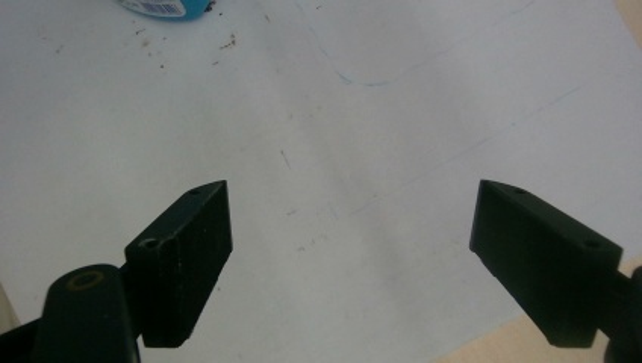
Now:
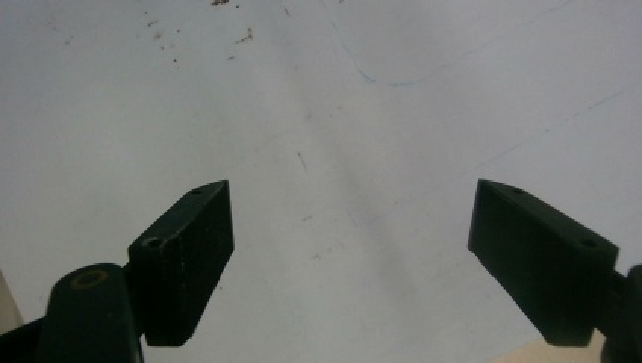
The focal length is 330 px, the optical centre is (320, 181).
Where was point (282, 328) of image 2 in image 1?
[270, 319]
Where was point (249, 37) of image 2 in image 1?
[232, 42]
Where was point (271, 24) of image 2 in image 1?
[253, 30]
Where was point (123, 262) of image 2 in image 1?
[120, 263]
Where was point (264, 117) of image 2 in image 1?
[248, 118]
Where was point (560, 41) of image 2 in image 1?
[524, 40]
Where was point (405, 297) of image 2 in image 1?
[386, 285]
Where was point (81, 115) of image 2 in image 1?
[72, 121]
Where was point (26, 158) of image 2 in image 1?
[19, 163]
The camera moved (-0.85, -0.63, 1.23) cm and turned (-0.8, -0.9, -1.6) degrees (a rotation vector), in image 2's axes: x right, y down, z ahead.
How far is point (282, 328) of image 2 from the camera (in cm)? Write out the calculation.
Match in image 1: (270, 319)
Lens distortion: small
With the camera's turn undone = (270, 319) rotated by (0.8, 0.9, 1.6) degrees = (272, 312)
Shift in y = 312 - 328 = -16 px
Pixels from centre = 312 - 181 = 131 px
Depth = (focal length × move down - pixels from centre × move ahead) / shift = (330 × (-0.63) - 131 × 1.23) / (-16) = (-207.9 - 161.13) / (-16) = -369.03 / (-16) = 23.1 cm
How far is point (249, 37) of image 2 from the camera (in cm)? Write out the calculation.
Match in image 1: (232, 42)
Lens distortion: small
With the camera's turn undone = (232, 42) rotated by (0.8, 0.9, 1.6) degrees = (241, 35)
Shift in x = 241 - 249 = -8 px, too small to triangulate
Depth ≈ 23.4 cm
